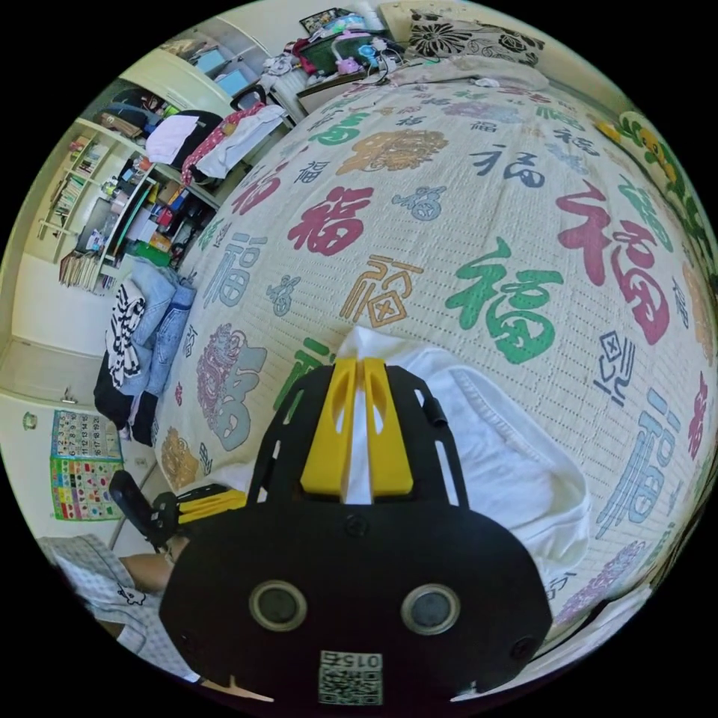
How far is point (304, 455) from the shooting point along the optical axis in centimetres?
6.7

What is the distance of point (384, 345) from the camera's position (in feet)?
0.573

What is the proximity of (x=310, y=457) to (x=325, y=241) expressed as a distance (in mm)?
244

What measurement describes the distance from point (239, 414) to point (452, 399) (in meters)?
0.245

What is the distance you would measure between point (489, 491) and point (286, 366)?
0.225 m

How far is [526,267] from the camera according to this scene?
137 millimetres

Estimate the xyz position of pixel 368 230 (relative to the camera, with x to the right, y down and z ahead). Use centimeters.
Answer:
(1.2, -14.8, 20.8)

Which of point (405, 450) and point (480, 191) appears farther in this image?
point (480, 191)

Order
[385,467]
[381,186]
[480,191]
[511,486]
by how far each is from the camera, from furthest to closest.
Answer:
[381,186]
[480,191]
[511,486]
[385,467]

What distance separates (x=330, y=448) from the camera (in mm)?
70

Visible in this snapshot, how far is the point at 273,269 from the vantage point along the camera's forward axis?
25.7cm

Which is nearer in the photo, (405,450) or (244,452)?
(405,450)

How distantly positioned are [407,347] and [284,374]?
0.134 m

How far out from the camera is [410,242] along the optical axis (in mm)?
185

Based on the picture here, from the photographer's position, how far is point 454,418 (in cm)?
14.7

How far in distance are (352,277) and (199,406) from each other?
12.46 inches

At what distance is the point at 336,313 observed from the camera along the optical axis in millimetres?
206

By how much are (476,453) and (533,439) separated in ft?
0.157

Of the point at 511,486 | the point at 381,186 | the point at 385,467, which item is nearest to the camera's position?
the point at 385,467

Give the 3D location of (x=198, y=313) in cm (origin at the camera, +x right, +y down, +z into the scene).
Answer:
(-30.3, -9.4, 32.8)

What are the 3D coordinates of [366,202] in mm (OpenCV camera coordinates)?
(11, -200, 218)

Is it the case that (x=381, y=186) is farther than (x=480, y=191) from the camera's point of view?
Yes

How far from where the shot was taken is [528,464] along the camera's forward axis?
0.388 ft
